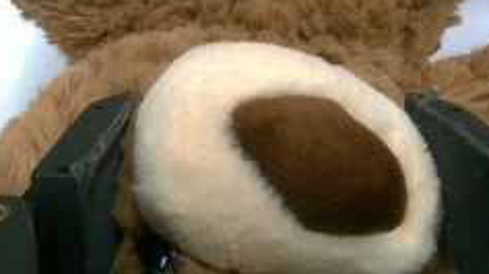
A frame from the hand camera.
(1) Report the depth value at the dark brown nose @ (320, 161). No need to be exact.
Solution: Around 8 cm.
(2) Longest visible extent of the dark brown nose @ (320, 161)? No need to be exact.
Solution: Maybe 3 cm.
